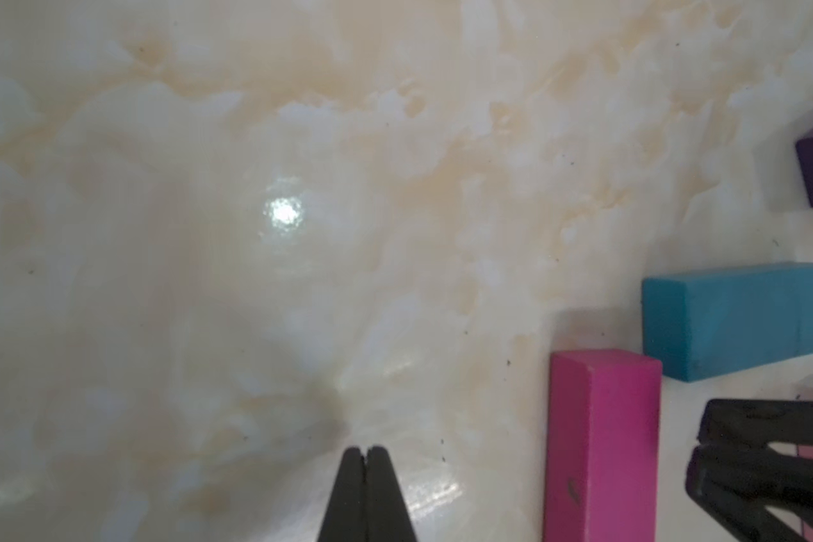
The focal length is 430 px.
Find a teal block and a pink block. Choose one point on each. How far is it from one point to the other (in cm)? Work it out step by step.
Teal block: pixel (726, 321), depth: about 13.7 cm
Pink block: pixel (601, 459), depth: about 11.8 cm
Difference in the image plane: about 5.9 cm
Depth difference = 13.7 - 11.8 = 1.9 cm
Total distance = sqrt(difference in the image plane^2 + depth difference^2) = sqrt(5.9^2 + 1.9^2) = 6.2 cm
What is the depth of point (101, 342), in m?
0.09
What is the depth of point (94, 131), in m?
0.09
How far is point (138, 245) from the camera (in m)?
0.09
